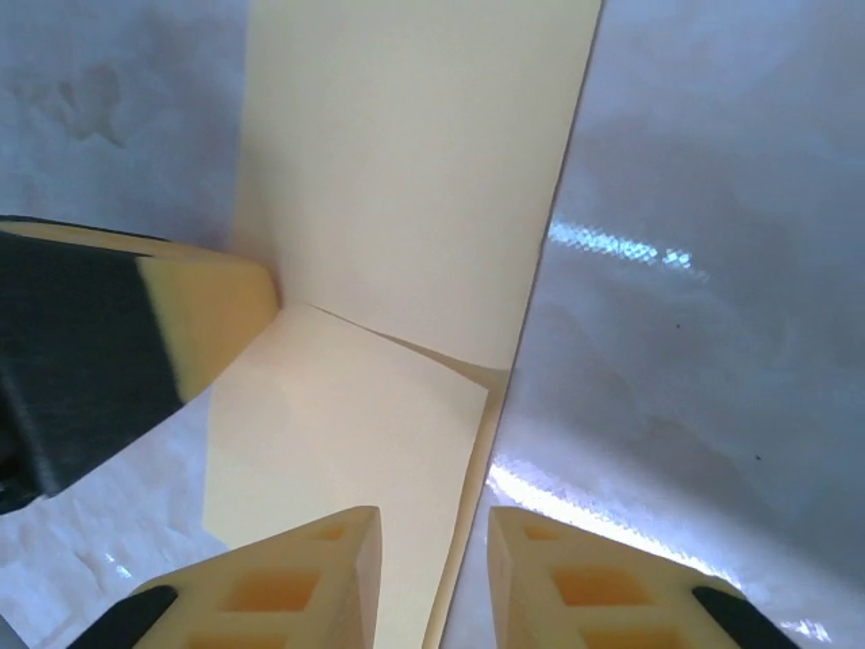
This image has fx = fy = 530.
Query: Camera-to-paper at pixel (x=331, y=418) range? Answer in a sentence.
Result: The camera sees the paper at pixel (x=331, y=418) at a depth of 148 mm.
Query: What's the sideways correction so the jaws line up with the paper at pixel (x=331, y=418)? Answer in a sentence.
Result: Taken left-right from the claw, the paper at pixel (x=331, y=418) is located 29 mm to the left.
